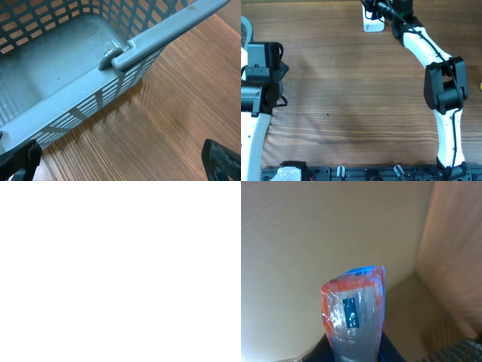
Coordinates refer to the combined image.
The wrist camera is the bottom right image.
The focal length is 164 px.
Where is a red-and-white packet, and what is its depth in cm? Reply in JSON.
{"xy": [354, 312], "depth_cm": 6.8}
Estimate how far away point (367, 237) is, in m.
0.332
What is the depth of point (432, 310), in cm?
78.6
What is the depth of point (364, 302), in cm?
6.8
